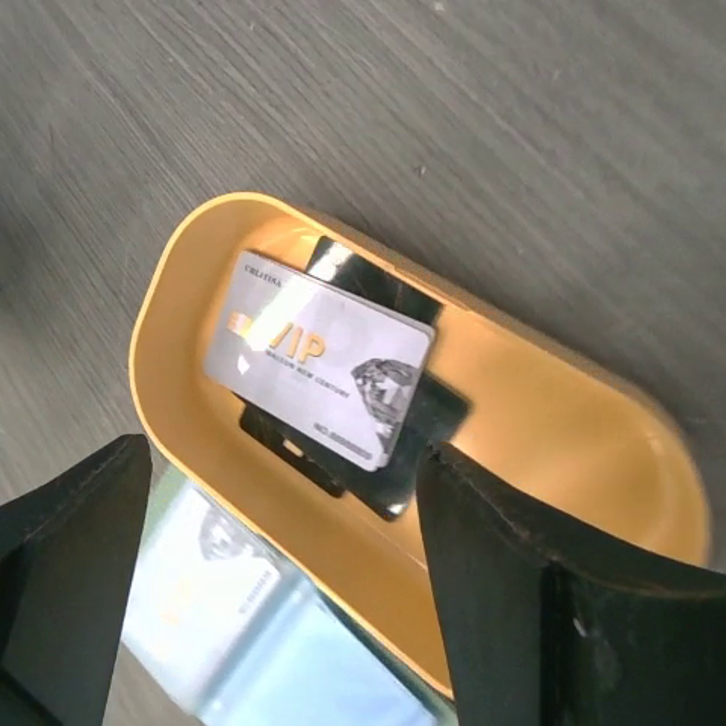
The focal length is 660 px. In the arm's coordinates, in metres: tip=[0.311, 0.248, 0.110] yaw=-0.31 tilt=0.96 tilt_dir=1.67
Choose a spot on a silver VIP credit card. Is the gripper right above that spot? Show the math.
Silver VIP credit card: pixel (315, 354)
Spot straight below the gripper: (411, 417)
Offset right in the picture: about -0.036 m
Offset up in the picture: about 0.022 m
Picture right, in the arm's axes = (cos(yaw), sin(yaw)) = (cos(-0.31), sin(-0.31)) = (0.952, -0.305)
Picture up, in the arm's axes = (-sin(yaw), cos(yaw)) = (0.305, 0.952)
Move = offset right * picture right + offset up * picture up = -0.036 * (0.952, -0.305) + 0.022 * (0.305, 0.952) = (-0.028, 0.032) m
Target = tip + move = (0.311, 0.248) + (-0.028, 0.032) = (0.283, 0.280) m
Length of the move = sqrt((-0.028)^2 + 0.032^2) = 0.043 m
Lined up (within 0.02 m)? 0.043 >= 0.02, so no
